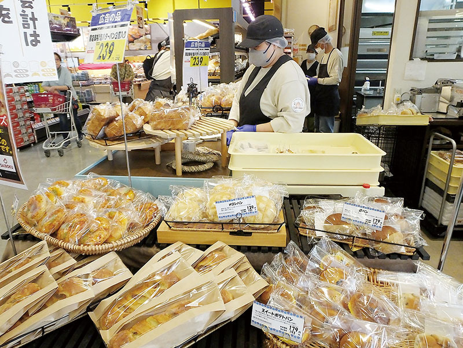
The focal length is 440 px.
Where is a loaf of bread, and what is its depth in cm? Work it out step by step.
Location: (137, 297)
Edge pixels: (99, 323), (174, 272)
Span in pixels = sqrt((174 - 99)^2 + (323 - 272)^2) = 91 px
Actual span ≈ 22.3 cm
Distance = focal length * actual span / span in pixels = 440 * 22.3 / 91 = 107.8 cm
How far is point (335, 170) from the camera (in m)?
1.56
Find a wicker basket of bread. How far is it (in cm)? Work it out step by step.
Location: (89, 214)
Edge pixels: (18, 213), (160, 217)
Span in pixels = sqrt((160 - 18)^2 + (217 - 213)^2) = 142 px
Actual span ≈ 43.5 cm
Distance = focal length * actual span / span in pixels = 440 * 43.5 / 142 = 134.8 cm
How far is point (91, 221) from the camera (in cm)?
128.1
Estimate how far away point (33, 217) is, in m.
1.34
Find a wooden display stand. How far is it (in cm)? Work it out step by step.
Location: (222, 236)
Edge pixels: (157, 235), (287, 237)
Span in pixels = sqrt((287 - 157)^2 + (237 - 235)^2) = 130 px
Actual span ≈ 38.1 cm
Distance = focal length * actual span / span in pixels = 440 * 38.1 / 130 = 129.0 cm
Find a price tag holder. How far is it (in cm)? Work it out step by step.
Location: (278, 322)
Edge pixels: (252, 311), (302, 332)
Span in pixels = sqrt((302 - 252)^2 + (332 - 311)^2) = 54 px
Actual span ≈ 13.1 cm
Distance = focal length * actual span / span in pixels = 440 * 13.1 / 54 = 106.7 cm
